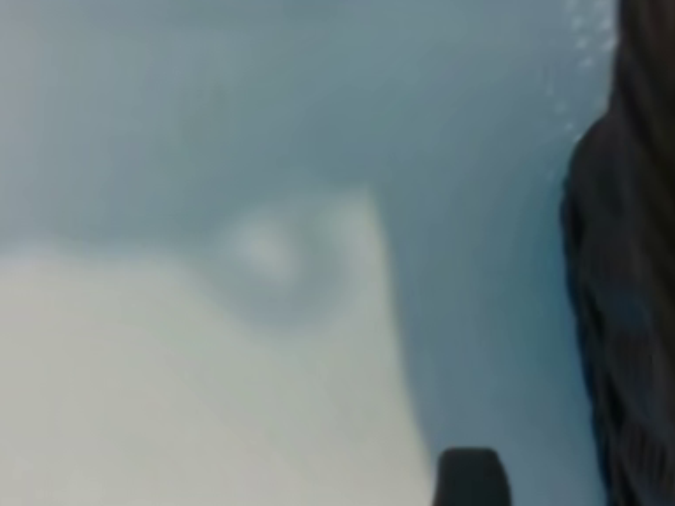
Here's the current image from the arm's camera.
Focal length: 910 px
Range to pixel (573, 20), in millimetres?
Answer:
Around 231 mm.
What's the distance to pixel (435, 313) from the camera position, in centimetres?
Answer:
It's 22.4 cm away.
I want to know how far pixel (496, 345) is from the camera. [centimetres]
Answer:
It's roughly 22.7 cm from the lens.
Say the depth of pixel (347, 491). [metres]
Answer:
About 0.220 m from the camera.
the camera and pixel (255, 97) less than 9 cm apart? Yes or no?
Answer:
No
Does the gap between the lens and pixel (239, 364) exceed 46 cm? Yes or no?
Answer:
No
